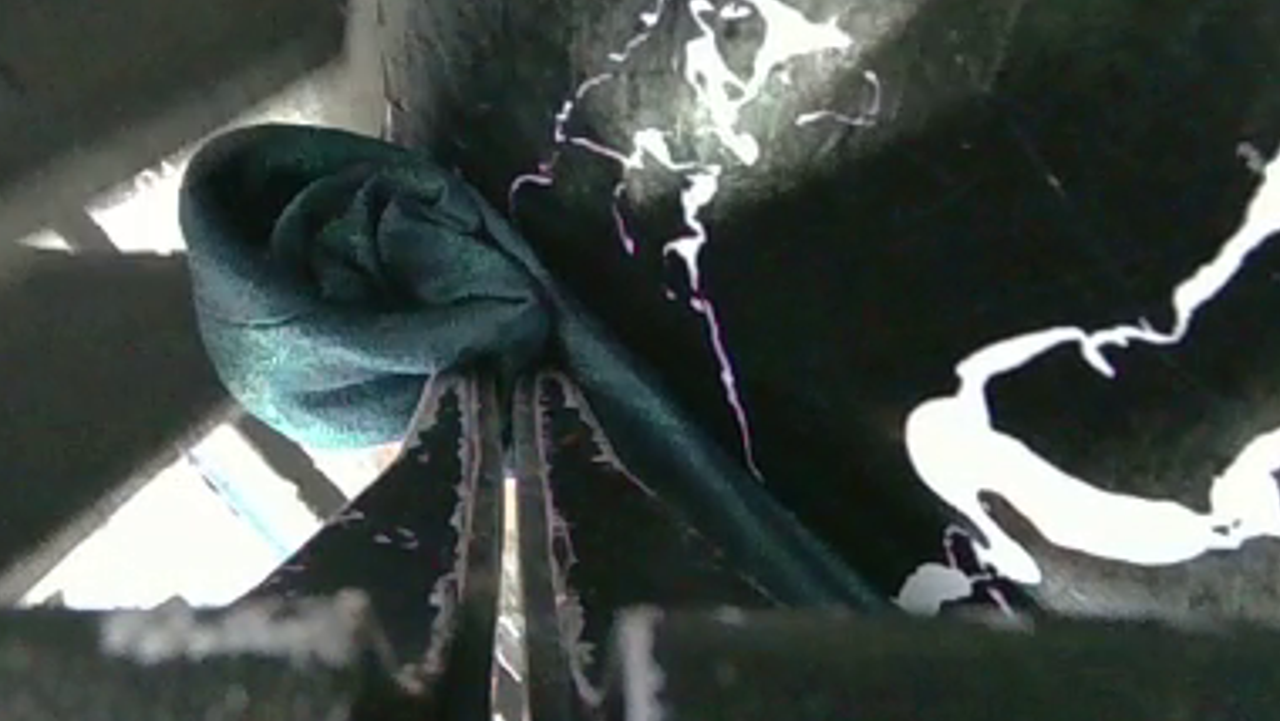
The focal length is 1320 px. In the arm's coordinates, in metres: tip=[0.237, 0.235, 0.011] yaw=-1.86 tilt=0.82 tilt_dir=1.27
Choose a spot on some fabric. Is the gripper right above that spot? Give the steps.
Fabric: pixel (358, 274)
Going straight down, the gripper lands at: (553, 344)
Error right in the picture: about -0.012 m
Error up in the picture: about 0.016 m
Picture right, in the arm's axes = (cos(yaw), sin(yaw)) = (cos(-1.86), sin(-1.86)) = (-0.285, -0.958)
Picture up, in the arm's axes = (-sin(yaw), cos(yaw)) = (0.958, -0.285)
Move = error right * picture right + error up * picture up = -0.012 * (-0.285, -0.958) + 0.016 * (0.958, -0.285) = (0.019, 0.007) m
New position = tip + move = (0.237, 0.235) + (0.019, 0.007) = (0.256, 0.242) m
Length of the move = sqrt(0.019^2 + 0.007^2) = 0.02025 m
Lined up (within 0.02 m)? 0.02025 >= 0.02, so no
